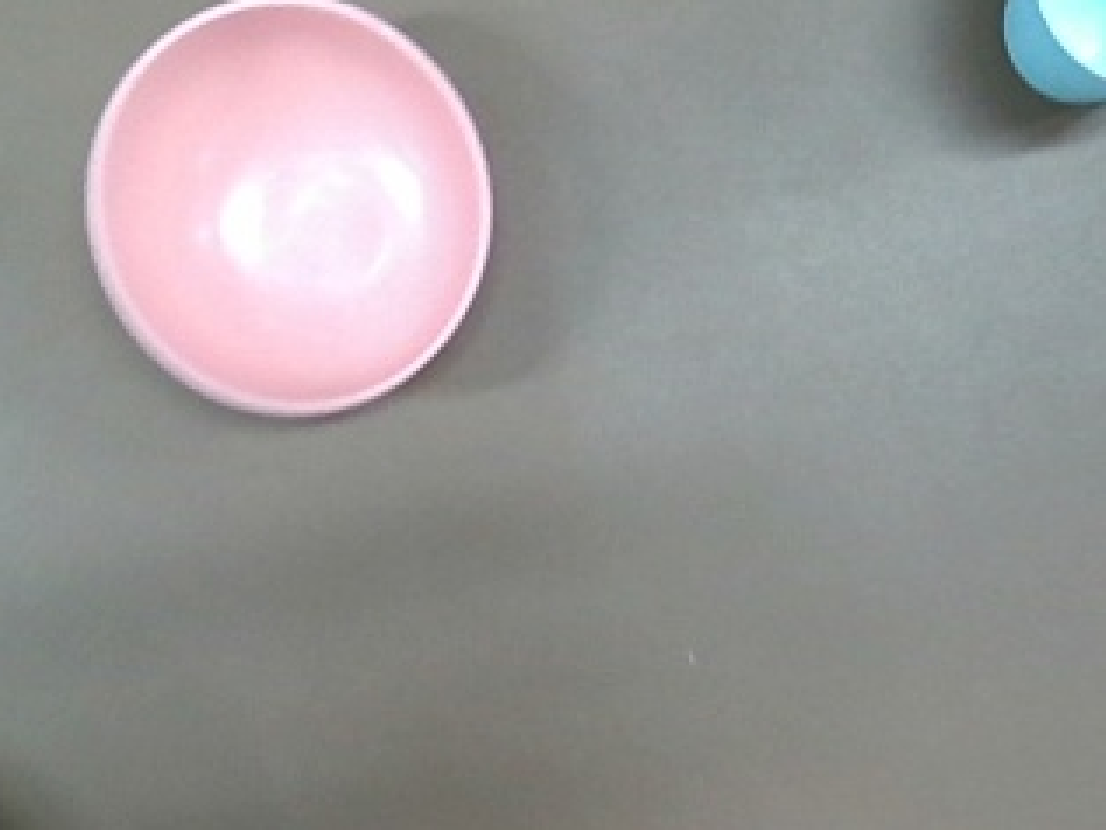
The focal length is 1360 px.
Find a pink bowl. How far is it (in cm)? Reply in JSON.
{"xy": [292, 204], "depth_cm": 48.7}
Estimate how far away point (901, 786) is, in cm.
53.4
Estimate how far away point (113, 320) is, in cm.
50.3
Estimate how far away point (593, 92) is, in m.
0.491
